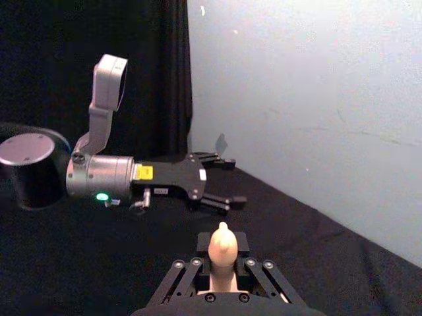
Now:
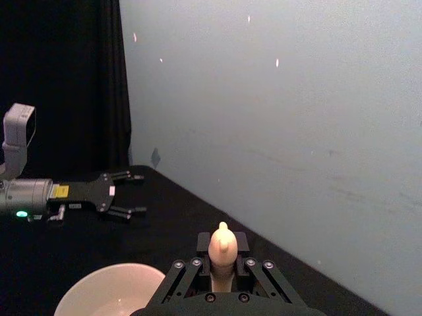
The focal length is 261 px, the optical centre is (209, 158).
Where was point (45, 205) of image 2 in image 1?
[128, 187]
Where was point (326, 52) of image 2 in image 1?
out of view
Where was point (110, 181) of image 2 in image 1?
[198, 163]
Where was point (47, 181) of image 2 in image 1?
[130, 159]
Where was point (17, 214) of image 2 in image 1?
[97, 197]
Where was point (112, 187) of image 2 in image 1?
[202, 171]
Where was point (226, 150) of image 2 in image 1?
[322, 133]
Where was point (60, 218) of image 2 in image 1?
[146, 204]
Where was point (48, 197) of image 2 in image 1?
[131, 179]
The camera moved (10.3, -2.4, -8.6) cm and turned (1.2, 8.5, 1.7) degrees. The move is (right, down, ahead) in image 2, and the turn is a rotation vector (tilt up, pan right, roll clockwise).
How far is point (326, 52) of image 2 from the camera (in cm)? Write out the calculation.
Match in image 1: out of view, so can't triangulate
Depth by eye ~ 40.6 cm
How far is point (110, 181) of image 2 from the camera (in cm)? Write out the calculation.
Match in image 1: (198, 163)
Lens distortion: small
With the camera's turn undone = (198, 163) rotated by (-1.2, -8.5, -1.7) degrees = (159, 170)
Disparity in x = 159 - 110 = 49 px
Pixels from centre = 159 - 209 = -50 px
Depth = (focal length * move right - pixels from centre * move ahead) / disparity = (261 * 10.3 - (-50) * (-8.6)) / 49 = (2688.3 - 430) / 49 = 2258.3 / 49 = 46.1 cm
